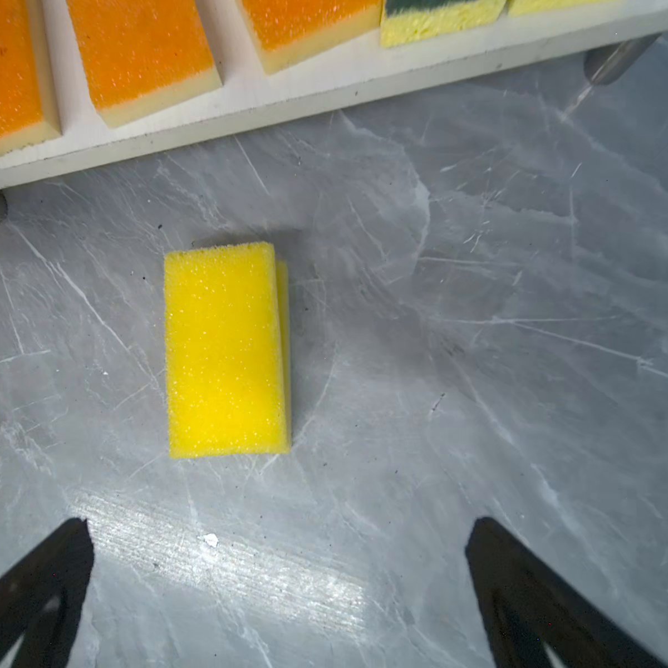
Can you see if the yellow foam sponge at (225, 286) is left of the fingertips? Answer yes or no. yes
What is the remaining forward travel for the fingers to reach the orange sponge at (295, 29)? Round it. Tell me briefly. Something like 18 centimeters.
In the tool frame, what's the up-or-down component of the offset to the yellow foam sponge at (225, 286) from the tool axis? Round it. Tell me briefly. Should be 1 centimeter up.
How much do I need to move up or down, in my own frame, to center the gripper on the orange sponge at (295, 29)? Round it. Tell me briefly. Approximately 13 centimeters up.
